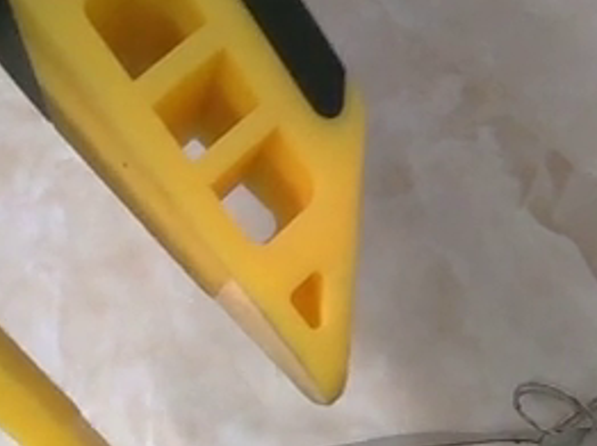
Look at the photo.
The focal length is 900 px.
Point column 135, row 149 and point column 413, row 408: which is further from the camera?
point column 413, row 408
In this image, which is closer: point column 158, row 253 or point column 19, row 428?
point column 19, row 428
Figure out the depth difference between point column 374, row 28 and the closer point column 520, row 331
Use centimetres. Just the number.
5.0
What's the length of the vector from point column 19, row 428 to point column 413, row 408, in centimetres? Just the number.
16.9
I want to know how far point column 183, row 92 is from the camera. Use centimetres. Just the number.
10.1
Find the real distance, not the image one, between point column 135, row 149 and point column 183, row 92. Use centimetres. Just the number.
0.9
